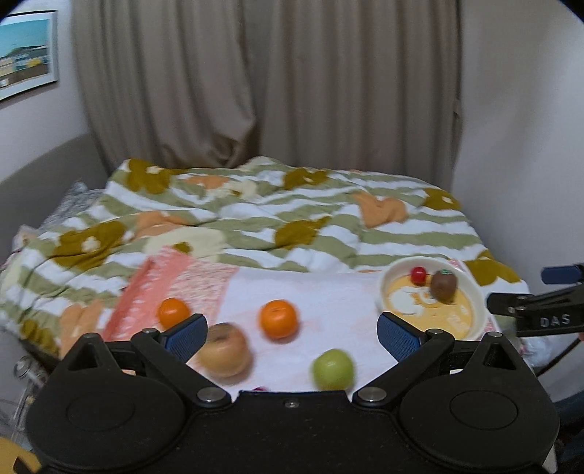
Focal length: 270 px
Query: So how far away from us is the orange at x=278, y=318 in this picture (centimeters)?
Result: 36.9 cm
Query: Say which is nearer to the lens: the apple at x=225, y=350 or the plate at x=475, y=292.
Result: The apple
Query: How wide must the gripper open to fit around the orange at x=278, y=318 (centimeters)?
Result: 5.6 cm
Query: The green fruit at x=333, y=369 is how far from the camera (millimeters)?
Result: 297 mm
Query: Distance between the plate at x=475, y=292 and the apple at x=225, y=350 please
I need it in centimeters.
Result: 41.8 cm
